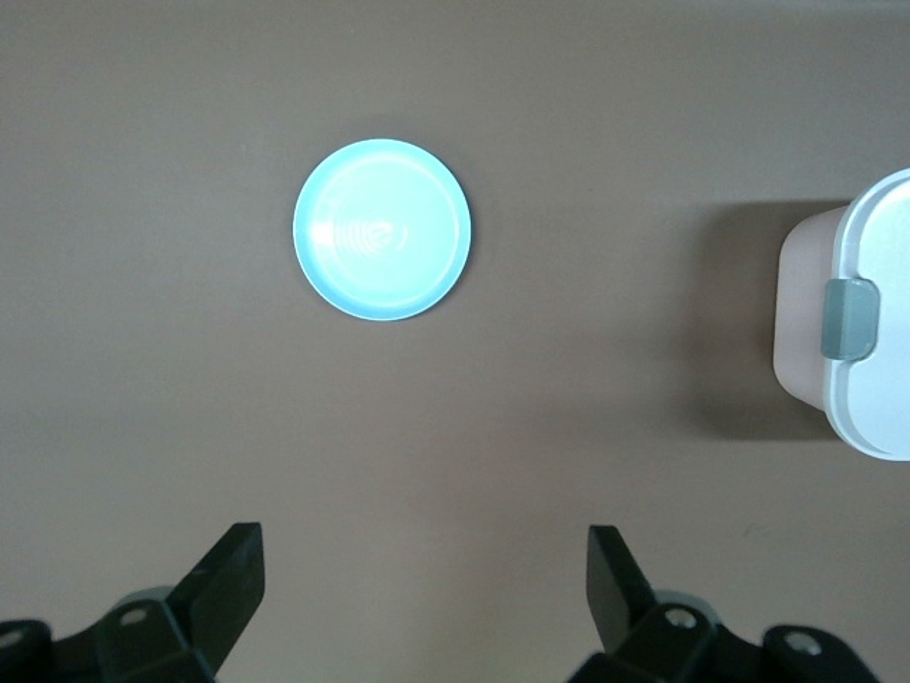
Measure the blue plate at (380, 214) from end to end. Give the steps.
Actual size ≈ 18.6 cm
Endpoints: (381, 140), (381, 319)
Size in the image = 319 − 140 = 179 px
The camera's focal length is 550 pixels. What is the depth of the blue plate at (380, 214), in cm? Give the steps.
Depth = focal length × actual size / size in the image = 550 × 18.6 / 179 = 57.2 cm
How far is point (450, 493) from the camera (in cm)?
62.5
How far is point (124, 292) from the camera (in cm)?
60.5
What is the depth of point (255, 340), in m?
0.608
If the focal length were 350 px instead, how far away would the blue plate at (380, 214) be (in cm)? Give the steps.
Depth = focal length × actual size / size in the image = 350 × 18.6 / 179 = 36.4 cm
